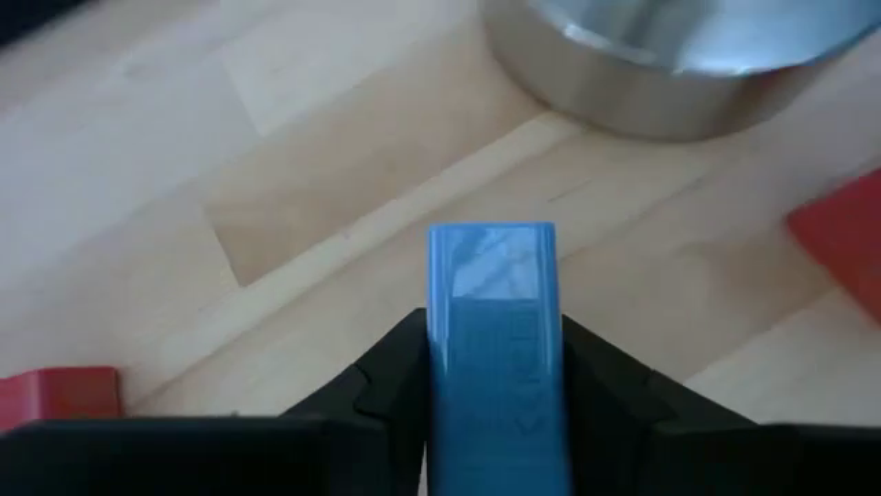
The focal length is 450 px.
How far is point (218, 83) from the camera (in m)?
0.169
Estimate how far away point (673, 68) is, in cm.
11.5
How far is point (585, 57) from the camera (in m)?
0.123
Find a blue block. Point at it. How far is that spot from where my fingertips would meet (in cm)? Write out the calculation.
Where the fingertips would meet: at (485, 330), depth ≈ 11.0 cm
Blue block: at (497, 447), depth ≈ 8.0 cm
Forward = object depth - fingertip depth = 8.0 - 11.0 = -3.0 cm
Right of the fingertips ≈ -0.1 cm
Down from the fingertips ≈ 1.6 cm
Distance = √(forward² + right² + down²) = √((-3.0)² + (-0.1)² + 1.6²) = 3.4 cm
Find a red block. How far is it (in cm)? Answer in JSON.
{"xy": [836, 222], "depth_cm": 11.8}
